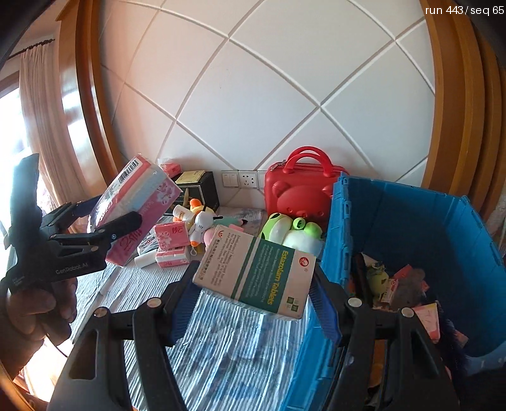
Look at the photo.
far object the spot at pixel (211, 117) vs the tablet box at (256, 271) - the spot at pixel (211, 117)
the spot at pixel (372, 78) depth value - 43.7 cm
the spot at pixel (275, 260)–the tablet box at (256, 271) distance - 1.1 cm
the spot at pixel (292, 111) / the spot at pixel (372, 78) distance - 32.6 cm
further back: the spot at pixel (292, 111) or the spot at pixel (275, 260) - the spot at pixel (292, 111)
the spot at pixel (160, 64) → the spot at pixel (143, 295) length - 92.9 cm
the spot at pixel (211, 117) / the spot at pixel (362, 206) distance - 63.5 cm
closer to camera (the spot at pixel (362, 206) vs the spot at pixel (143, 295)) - the spot at pixel (362, 206)
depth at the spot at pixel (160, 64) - 58.6 cm
